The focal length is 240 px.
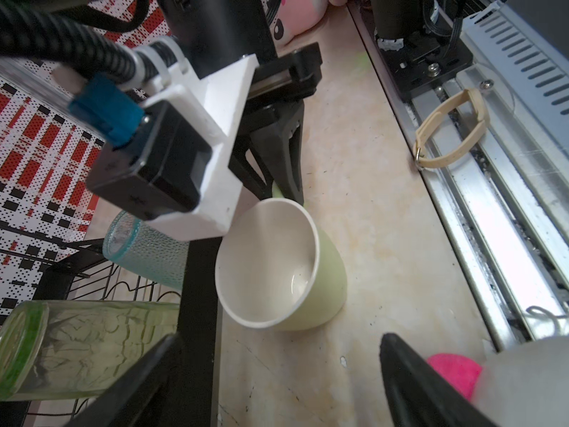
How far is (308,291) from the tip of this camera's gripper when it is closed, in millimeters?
49

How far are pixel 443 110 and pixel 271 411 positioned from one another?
307 millimetres

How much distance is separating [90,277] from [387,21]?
608 millimetres

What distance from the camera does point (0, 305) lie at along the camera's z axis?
18.91 inches

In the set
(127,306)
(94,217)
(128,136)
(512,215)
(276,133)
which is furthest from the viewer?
(94,217)

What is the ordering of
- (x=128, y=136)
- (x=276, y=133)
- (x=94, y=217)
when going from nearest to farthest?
(x=128, y=136), (x=276, y=133), (x=94, y=217)

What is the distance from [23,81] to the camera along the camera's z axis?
1.902 feet

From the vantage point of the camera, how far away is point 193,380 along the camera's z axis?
217mm

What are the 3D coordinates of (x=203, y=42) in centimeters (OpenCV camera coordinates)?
(-4.5, -8.9, 13.2)

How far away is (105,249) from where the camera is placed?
0.237m

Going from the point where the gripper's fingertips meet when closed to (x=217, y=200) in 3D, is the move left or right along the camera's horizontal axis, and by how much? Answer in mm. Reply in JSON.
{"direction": "left", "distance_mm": 23}

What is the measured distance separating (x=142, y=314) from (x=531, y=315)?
308 mm

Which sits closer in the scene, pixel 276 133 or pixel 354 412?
pixel 276 133

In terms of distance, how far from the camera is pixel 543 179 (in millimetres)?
185

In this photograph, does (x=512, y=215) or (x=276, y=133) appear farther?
(x=512, y=215)

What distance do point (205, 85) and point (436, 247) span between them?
0.209 metres

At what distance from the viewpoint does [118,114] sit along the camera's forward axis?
7.8cm

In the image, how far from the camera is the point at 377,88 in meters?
0.300

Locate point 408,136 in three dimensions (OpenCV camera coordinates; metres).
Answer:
(0.130, -0.075, 0.254)

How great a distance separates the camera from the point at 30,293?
52.4 centimetres

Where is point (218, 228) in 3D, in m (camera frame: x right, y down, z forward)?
(-0.025, 0.005, 0.092)

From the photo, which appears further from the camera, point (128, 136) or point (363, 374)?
point (363, 374)

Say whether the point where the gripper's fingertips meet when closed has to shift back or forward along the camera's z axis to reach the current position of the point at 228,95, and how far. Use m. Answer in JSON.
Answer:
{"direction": "forward", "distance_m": 0.026}

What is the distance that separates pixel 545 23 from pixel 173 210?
0.357 metres

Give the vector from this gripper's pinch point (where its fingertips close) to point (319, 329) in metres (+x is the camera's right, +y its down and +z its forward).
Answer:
(0.035, 0.051, 0.132)

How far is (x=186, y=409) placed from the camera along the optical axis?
202 mm

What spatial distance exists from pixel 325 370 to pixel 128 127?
222mm
